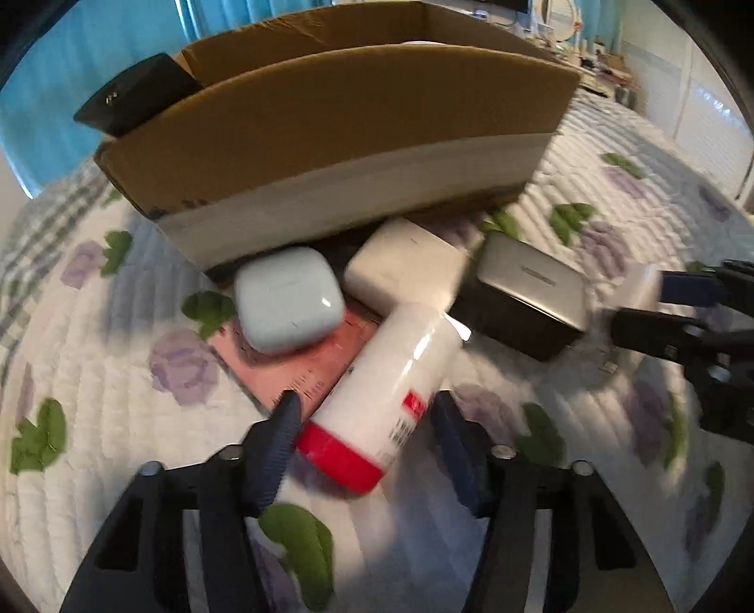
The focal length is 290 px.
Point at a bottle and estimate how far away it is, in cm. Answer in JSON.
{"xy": [362, 424], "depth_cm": 9.0}
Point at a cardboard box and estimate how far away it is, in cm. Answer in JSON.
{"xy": [320, 126], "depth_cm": 8.0}
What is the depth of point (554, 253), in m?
0.15
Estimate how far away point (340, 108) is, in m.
0.08
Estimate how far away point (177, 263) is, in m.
0.15
